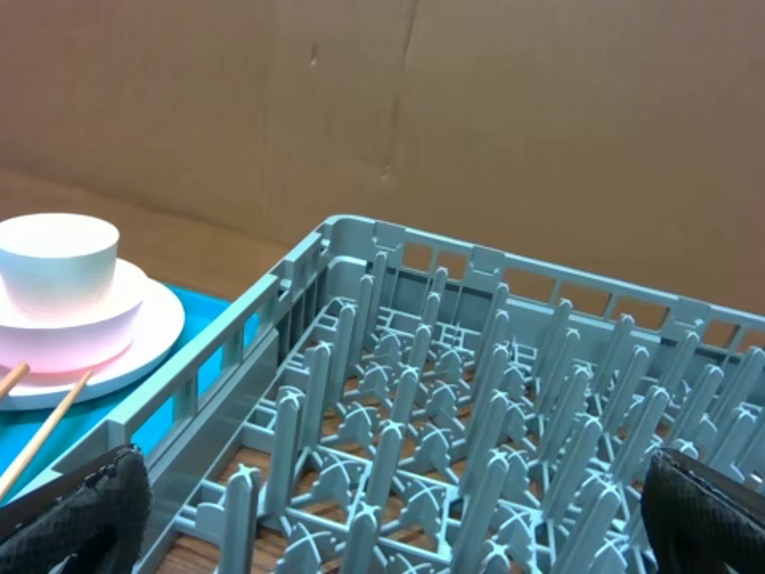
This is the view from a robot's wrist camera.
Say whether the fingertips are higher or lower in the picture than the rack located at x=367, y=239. lower
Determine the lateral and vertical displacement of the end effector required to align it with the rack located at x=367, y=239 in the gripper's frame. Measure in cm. left: 3, down: 9
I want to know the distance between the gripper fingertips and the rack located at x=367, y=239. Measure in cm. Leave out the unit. 40
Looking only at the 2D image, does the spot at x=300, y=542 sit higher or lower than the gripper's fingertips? lower
